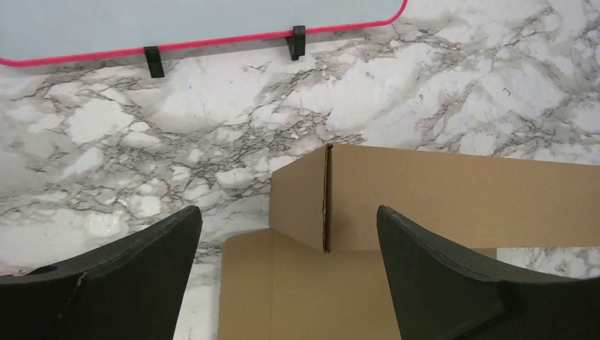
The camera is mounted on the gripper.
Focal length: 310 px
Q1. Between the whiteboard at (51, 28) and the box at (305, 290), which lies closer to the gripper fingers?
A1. the box

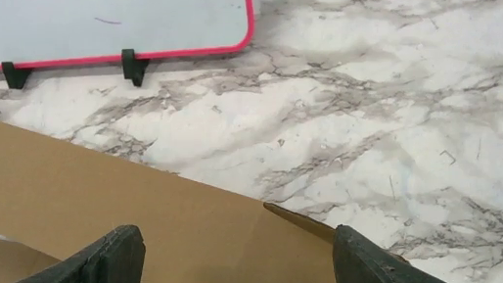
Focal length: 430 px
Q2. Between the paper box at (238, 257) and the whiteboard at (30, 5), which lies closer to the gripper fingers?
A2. the paper box

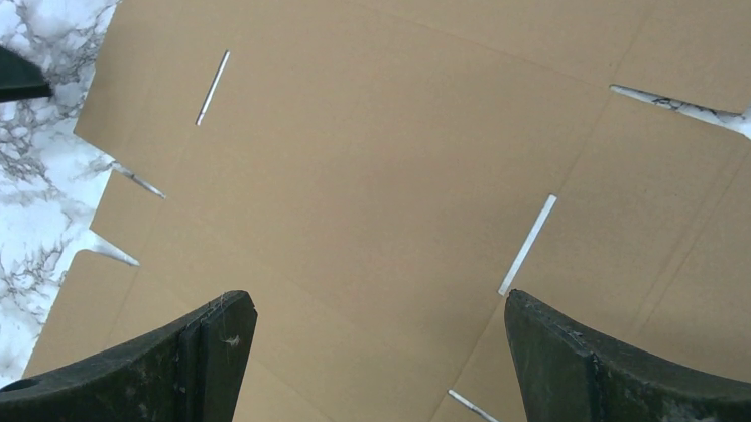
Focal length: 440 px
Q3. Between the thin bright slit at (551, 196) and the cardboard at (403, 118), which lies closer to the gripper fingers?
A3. the thin bright slit

